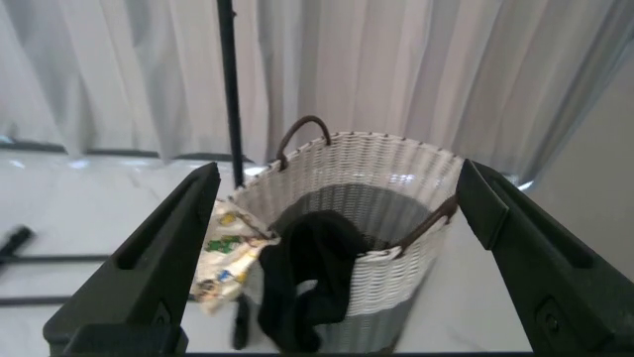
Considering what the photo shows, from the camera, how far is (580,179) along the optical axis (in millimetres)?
979

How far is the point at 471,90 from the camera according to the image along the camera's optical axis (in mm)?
1195

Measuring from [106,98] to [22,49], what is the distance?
28.6 cm

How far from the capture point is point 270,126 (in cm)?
130.1

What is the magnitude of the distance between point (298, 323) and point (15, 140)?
1.681 m

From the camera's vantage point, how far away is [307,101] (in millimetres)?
1242

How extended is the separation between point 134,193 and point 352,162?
0.890 meters

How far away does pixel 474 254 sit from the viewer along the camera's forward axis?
1.067 metres

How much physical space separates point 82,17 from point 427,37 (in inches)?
47.23

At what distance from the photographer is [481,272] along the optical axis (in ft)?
3.305

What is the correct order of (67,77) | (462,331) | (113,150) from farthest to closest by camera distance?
(113,150) > (67,77) > (462,331)

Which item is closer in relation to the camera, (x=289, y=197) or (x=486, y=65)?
(x=289, y=197)

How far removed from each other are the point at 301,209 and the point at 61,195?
3.220 ft

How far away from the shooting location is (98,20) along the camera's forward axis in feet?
3.648

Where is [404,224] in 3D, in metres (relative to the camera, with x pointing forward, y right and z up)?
(0.814, 0.227, -0.115)

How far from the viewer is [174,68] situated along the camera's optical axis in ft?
4.050

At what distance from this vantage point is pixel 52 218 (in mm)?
1056

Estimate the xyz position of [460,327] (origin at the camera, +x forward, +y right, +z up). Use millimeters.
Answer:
(839, 383, -392)

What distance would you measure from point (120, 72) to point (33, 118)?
20.04 inches

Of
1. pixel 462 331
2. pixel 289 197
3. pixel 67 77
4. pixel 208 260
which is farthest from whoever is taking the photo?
pixel 67 77

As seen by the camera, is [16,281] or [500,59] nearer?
[16,281]

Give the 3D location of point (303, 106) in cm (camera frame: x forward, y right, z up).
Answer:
(124.2, -4.4, 28.1)
